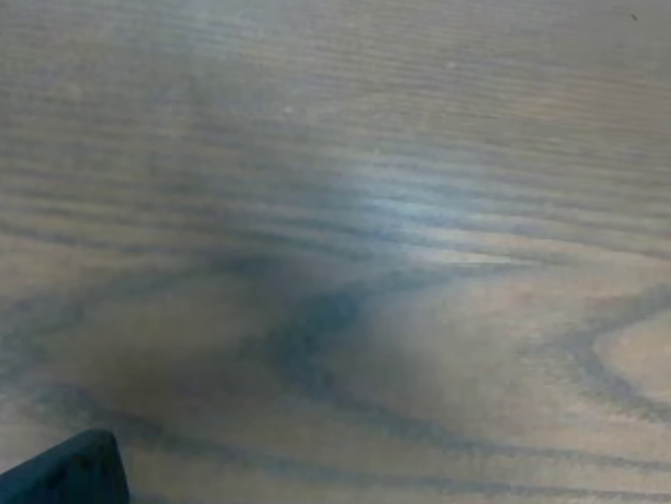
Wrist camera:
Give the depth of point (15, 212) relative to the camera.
about 25.4 cm
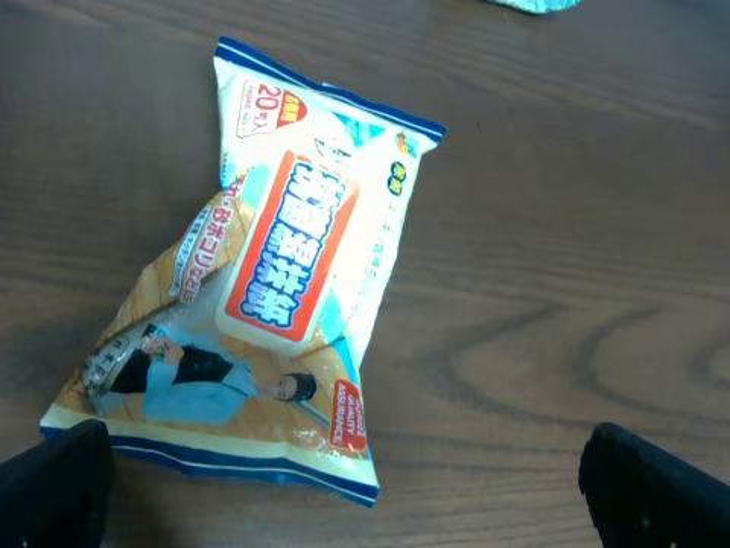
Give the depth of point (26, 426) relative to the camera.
about 19.9 cm
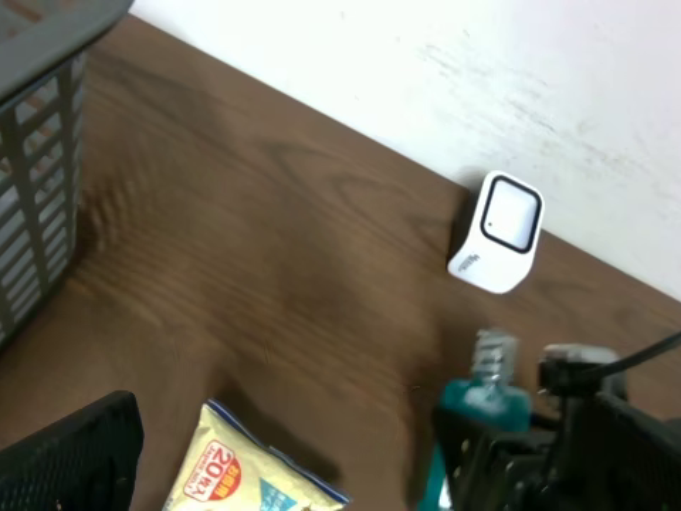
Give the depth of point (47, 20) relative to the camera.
about 18.3 cm
